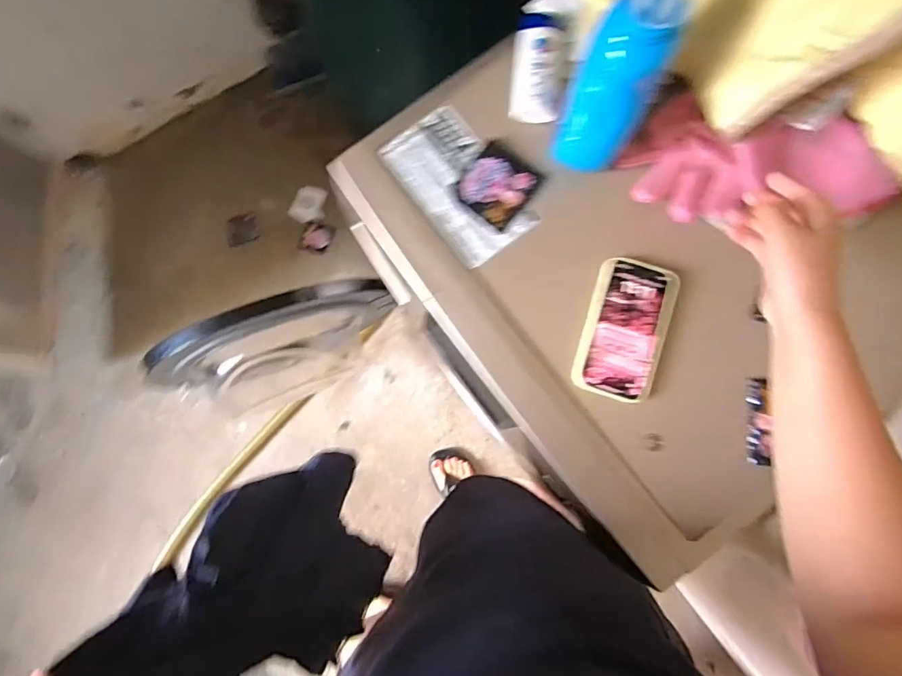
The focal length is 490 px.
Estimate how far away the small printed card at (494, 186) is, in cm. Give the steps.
Endpoints: (519, 156), (474, 214)
Real span ≈ 8.7 cm
Apparent span = √((519 - 474)² + (214 - 156)²) = 73 px
Depth = focal length × real span / apparent span = 490 × 8.7 / 73 = 58.4 cm
